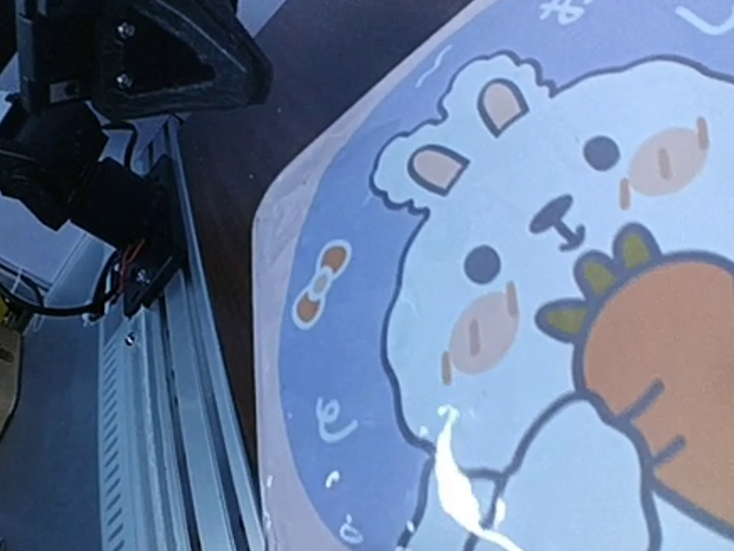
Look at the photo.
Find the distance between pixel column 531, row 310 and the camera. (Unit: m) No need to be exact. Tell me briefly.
0.10m or so.
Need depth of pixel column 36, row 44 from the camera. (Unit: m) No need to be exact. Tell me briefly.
0.19m, roughly.
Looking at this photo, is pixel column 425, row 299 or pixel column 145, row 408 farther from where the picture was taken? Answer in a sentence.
Pixel column 145, row 408, it's more distant.
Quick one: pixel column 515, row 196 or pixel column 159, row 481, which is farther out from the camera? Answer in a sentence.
The more distant is pixel column 159, row 481.
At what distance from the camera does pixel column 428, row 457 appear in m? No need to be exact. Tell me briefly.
Around 0.10m.
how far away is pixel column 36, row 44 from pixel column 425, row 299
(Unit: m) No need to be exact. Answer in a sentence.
The distance is about 0.19m.
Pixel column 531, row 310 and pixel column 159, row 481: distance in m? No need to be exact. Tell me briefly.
Looks like 0.24m.
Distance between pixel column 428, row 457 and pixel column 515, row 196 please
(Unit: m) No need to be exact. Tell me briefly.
approx 0.05m
